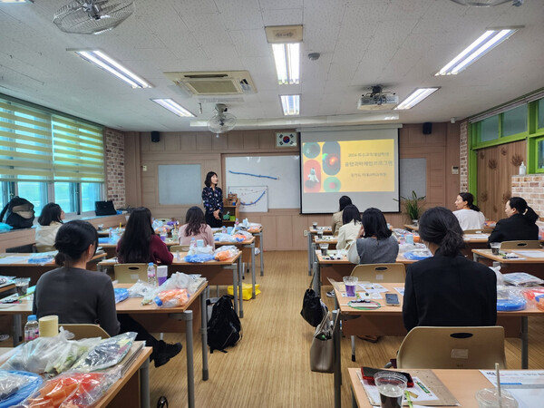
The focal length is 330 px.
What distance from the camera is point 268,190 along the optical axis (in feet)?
26.2

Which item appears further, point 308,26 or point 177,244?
point 177,244

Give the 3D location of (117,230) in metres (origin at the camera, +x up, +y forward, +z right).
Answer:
(-0.44, 5.56, -2.57)

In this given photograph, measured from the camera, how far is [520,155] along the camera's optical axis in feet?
18.5

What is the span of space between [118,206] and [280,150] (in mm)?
3971

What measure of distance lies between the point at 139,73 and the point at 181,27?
55.2 inches

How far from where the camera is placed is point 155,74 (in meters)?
4.09

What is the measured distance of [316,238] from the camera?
4.82m

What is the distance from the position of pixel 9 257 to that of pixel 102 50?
2674 mm

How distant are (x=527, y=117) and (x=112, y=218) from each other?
25.2 feet

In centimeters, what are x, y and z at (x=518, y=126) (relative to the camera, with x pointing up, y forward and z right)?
(132, 570, 420)

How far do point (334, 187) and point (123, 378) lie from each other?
6763 mm

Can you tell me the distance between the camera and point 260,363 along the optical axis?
2.89 meters

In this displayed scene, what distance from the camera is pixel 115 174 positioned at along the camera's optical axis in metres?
7.64

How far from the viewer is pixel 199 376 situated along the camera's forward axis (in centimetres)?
270

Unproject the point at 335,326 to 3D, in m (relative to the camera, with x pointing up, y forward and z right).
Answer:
(-0.73, 1.98, 0.37)

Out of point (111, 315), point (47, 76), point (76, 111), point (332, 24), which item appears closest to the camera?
point (111, 315)

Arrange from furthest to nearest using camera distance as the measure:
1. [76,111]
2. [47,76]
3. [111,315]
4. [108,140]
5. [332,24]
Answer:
1. [108,140]
2. [76,111]
3. [47,76]
4. [332,24]
5. [111,315]

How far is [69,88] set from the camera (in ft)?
14.9

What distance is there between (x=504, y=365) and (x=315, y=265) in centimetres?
214

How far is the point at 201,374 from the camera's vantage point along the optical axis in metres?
2.72

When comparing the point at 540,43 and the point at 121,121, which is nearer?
the point at 540,43

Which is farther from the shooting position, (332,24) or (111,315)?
(332,24)
